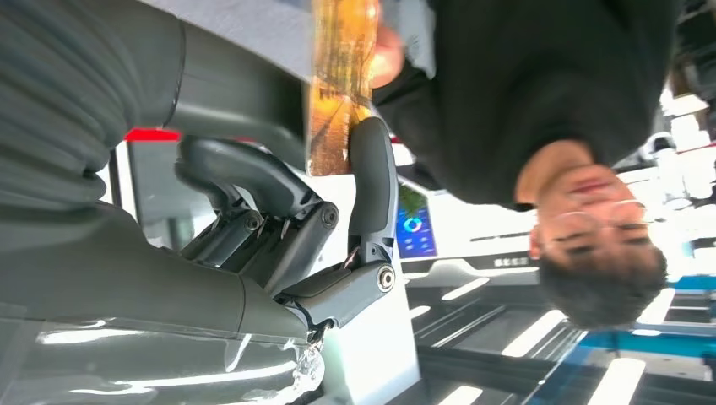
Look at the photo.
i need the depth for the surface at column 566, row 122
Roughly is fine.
approx. 502mm
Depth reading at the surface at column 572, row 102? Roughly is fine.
approx. 499mm
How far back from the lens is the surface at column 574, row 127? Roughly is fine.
approx. 502mm
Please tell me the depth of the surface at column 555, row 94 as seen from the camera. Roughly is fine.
approx. 499mm
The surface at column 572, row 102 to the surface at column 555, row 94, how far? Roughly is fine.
approx. 26mm
